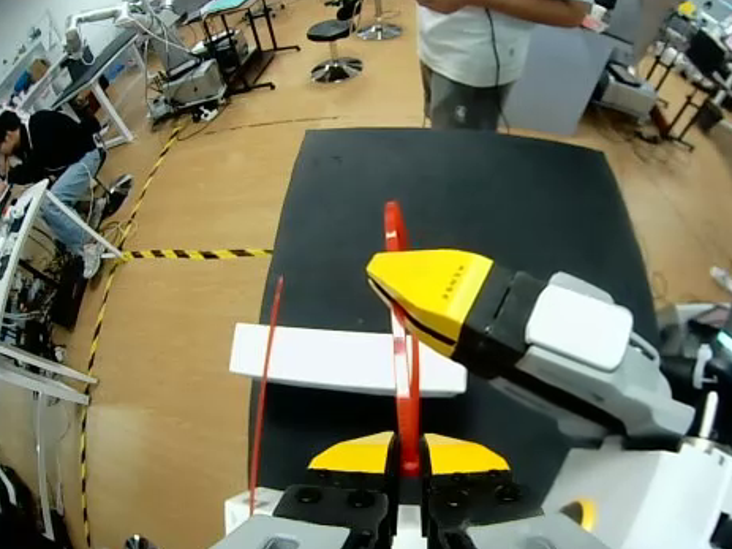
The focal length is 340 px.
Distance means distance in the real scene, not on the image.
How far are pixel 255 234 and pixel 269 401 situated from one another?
119.6 centimetres

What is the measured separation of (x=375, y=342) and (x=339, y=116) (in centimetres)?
179.3

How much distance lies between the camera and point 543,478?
0.364 metres

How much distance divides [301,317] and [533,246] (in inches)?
15.76

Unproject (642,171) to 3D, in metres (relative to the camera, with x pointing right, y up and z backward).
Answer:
(1.714, 0.697, -1.514)

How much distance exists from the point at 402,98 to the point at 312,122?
22.30 inches

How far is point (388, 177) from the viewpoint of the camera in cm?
60.4

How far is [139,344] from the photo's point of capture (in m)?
1.365

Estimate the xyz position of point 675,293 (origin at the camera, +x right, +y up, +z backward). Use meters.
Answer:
(1.587, -0.076, -1.180)

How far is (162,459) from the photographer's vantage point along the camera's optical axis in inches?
44.45

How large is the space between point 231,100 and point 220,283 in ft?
4.870

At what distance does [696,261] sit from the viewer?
122.7 centimetres

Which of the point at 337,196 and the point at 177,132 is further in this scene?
the point at 177,132

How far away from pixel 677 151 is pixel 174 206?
3479 mm

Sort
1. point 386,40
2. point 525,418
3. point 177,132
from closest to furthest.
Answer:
point 525,418
point 177,132
point 386,40

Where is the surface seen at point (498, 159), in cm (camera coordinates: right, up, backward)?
(25.8, 23.5, -60.4)

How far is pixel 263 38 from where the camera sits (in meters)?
2.473

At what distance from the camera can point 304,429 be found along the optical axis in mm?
438

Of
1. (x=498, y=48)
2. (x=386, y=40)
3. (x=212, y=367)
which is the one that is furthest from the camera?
(x=386, y=40)

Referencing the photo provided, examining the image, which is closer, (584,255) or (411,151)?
(584,255)

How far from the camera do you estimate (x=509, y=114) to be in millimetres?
1592

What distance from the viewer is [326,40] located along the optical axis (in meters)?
1.685
